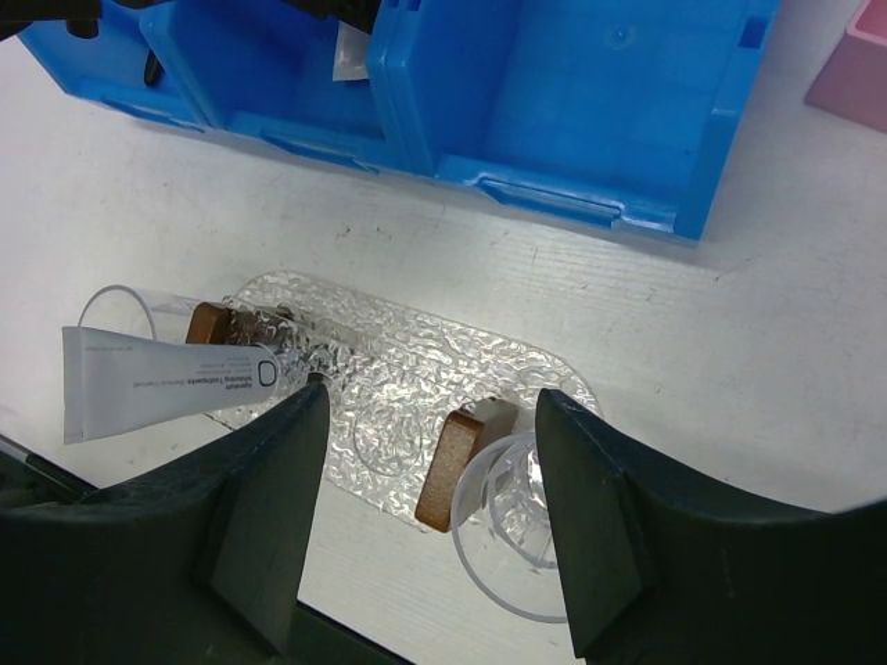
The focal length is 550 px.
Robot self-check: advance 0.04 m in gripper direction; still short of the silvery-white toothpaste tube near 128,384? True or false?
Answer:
true
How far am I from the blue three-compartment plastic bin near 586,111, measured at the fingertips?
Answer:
9.5 in
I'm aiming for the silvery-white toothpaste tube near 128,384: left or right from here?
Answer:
left
